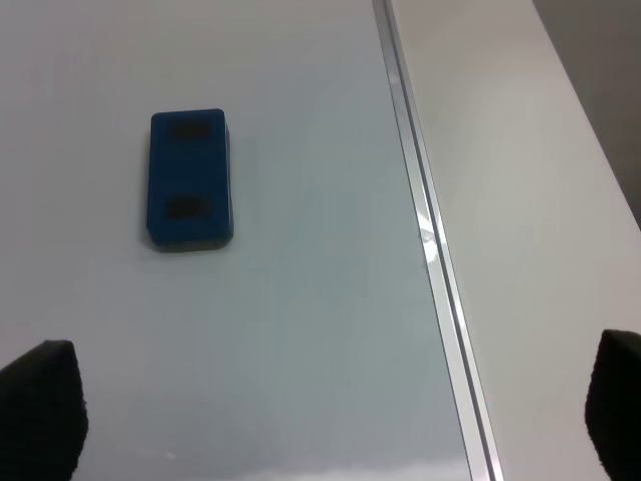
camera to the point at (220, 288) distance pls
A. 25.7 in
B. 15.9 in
B.
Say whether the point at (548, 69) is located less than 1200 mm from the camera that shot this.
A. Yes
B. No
A.
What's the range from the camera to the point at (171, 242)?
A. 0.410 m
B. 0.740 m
A.
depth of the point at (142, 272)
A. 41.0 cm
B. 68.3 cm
A.
